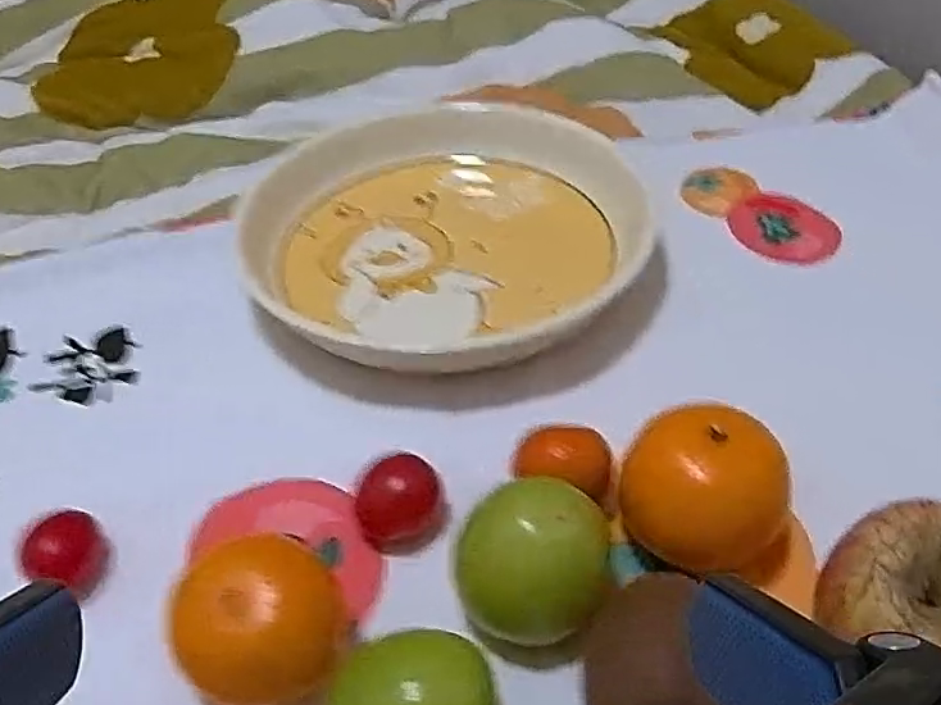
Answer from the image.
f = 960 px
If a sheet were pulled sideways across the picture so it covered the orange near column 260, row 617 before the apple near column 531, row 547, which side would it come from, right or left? Left.
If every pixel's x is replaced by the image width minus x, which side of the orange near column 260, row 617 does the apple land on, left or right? Left.
